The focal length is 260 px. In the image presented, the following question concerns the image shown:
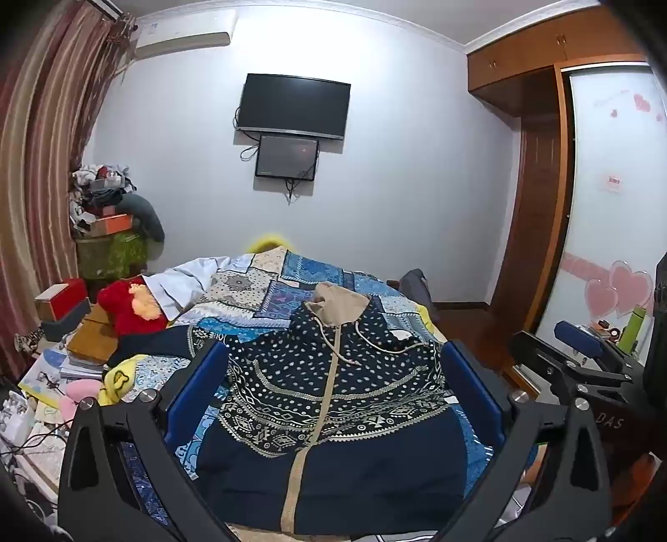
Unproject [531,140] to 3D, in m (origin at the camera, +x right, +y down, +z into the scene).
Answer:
(1.897, -1.230, 1.665)

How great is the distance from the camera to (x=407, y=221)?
1.927m

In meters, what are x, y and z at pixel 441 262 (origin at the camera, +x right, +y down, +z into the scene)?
(0.943, -0.051, 2.100)

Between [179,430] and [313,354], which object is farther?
[313,354]

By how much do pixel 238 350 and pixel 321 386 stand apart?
240 millimetres

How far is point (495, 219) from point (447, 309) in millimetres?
987

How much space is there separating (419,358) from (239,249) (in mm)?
1545

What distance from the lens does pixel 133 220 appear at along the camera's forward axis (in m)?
1.310

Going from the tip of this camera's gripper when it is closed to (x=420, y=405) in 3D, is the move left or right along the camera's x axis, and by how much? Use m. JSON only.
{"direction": "right", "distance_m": 0.151}

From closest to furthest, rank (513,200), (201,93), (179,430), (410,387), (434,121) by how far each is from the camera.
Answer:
(179,430), (410,387), (201,93), (434,121), (513,200)

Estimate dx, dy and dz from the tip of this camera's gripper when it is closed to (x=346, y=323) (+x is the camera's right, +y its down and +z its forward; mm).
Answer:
(35, 112, 545)

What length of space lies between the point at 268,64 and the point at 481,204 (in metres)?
2.116

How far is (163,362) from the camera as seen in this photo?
436 millimetres

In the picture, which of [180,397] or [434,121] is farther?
[434,121]

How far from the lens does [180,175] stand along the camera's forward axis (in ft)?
4.987

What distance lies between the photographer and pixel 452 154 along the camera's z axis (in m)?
1.815

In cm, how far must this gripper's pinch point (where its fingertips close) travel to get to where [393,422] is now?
30.3

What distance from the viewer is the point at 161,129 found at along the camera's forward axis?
136.8cm

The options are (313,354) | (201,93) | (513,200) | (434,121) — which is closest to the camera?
(313,354)

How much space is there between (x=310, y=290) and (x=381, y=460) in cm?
78.2

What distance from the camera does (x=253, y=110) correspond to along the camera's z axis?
56.19 inches

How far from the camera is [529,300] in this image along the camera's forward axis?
1718mm

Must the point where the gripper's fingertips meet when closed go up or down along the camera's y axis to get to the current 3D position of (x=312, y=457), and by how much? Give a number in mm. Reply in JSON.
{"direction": "down", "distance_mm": 212}

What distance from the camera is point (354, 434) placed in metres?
0.313

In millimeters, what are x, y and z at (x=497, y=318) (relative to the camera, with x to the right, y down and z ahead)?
(1604, 488, 2098)

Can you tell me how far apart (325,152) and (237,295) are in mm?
1260

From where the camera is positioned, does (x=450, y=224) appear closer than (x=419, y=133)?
No
